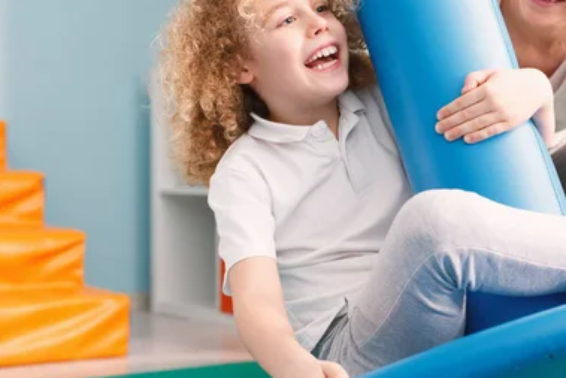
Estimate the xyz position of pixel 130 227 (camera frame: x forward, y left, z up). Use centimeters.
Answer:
(331, 44, -11)

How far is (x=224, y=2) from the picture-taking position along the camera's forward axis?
152 centimetres

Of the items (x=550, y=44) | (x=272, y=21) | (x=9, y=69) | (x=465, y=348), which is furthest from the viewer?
(x=9, y=69)

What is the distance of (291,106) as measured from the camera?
4.91 feet

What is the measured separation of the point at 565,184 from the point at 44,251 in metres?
1.12

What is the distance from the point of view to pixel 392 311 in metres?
1.22

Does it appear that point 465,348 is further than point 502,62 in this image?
No

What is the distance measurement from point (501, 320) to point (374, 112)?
1.28ft

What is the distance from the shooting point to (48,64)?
3157 millimetres

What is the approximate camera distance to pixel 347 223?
1.47 m

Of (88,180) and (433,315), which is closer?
(433,315)

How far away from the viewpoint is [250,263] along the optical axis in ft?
4.26

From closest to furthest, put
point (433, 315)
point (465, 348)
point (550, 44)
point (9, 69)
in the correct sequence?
point (465, 348) < point (433, 315) < point (550, 44) < point (9, 69)

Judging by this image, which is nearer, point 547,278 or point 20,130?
point 547,278

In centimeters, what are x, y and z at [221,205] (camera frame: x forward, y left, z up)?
(138, 7, -2)

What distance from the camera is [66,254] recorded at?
2.54 meters

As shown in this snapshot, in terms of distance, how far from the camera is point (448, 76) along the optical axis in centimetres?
132

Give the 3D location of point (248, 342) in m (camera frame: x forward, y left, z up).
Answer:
(1.24, 0.04, -0.17)

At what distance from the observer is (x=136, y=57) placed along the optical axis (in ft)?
10.8

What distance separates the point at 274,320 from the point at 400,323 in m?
0.14

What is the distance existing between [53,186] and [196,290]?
0.51 m

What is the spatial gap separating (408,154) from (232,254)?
0.80ft

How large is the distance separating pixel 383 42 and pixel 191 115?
1.00 ft
